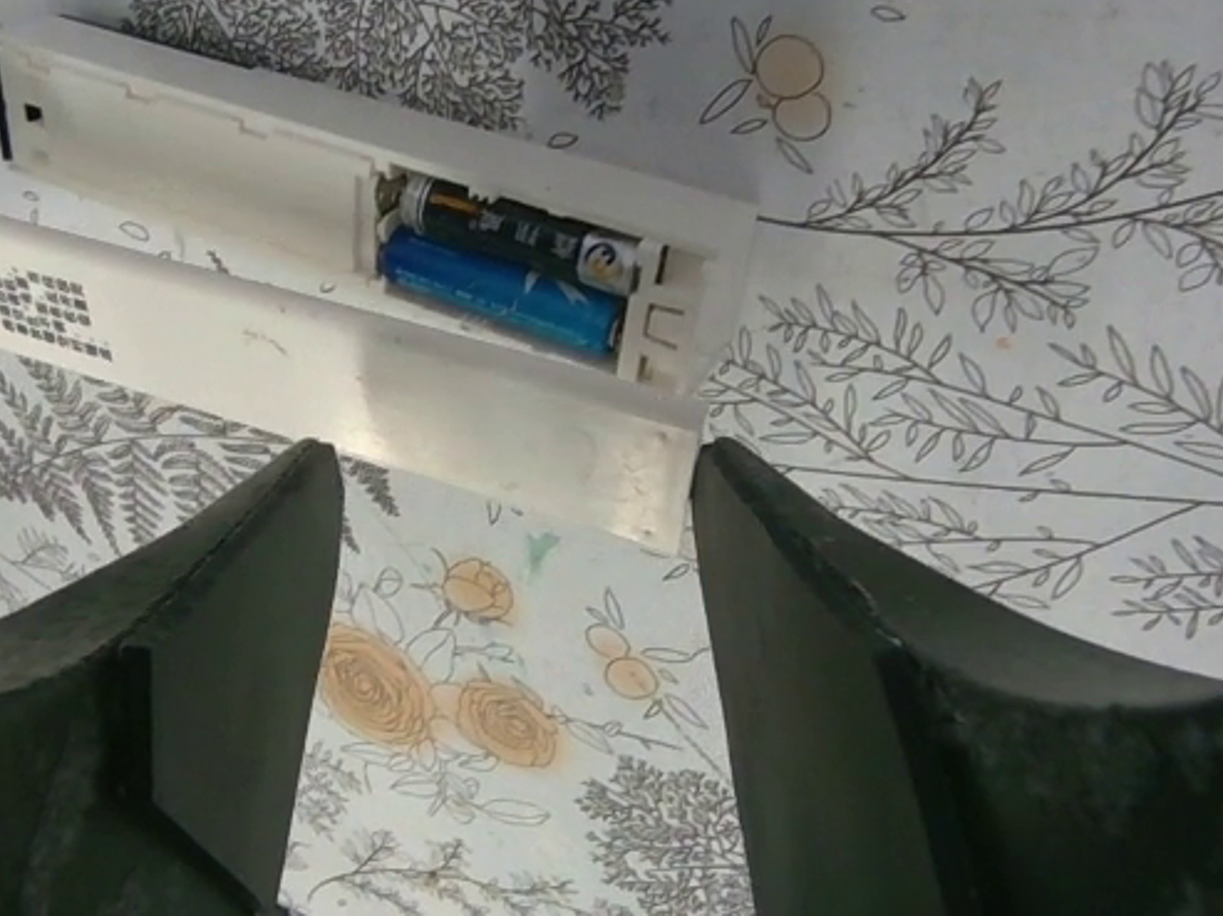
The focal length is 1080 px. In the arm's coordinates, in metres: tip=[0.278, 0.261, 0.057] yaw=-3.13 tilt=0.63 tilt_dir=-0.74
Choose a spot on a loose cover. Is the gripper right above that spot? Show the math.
Loose cover: at (281, 358)
Going straight down, the gripper lands at: (534, 445)
Offset right in the image ≈ -0.041 m
Offset up in the image ≈ 0.006 m
Image right, in the arm's axes = (cos(yaw), sin(yaw)) = (cos(-3.13), sin(-3.13)) = (-1.000, -0.012)
Image up, in the arm's axes = (-sin(yaw), cos(yaw)) = (0.012, -1.000)
Move = offset right × image right + offset up × image up = -0.041 × (-1.000, -0.012) + 0.006 × (0.012, -1.000) = (0.041, -0.006) m
New position = tip + move = (0.278, 0.261) + (0.041, -0.006) = (0.319, 0.255) m
Distance to move = √(0.041² + (-0.006)²) = 0.041 m
Lined up (within 0.02 m)? 0.041 ≥ 0.02, so no
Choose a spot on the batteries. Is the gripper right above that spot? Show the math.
Batteries: at (502, 269)
Going straight down, the gripper lands at: (534, 445)
Offset right in the image ≈ -0.019 m
Offset up in the image ≈ 0.014 m
Image right, in the arm's axes = (cos(yaw), sin(yaw)) = (cos(-3.13), sin(-3.13)) = (-1.000, -0.012)
Image up, in the arm's axes = (-sin(yaw), cos(yaw)) = (0.012, -1.000)
Move = offset right × image right + offset up × image up = -0.019 × (-1.000, -0.012) + 0.014 × (0.012, -1.000) = (0.019, -0.014) m
New position = tip + move = (0.278, 0.261) + (0.019, -0.014) = (0.297, 0.247) m
Distance to move = √(0.019² + (-0.014)²) = 0.024 m
Lined up (within 0.02 m)? 0.024 ≥ 0.02, so no
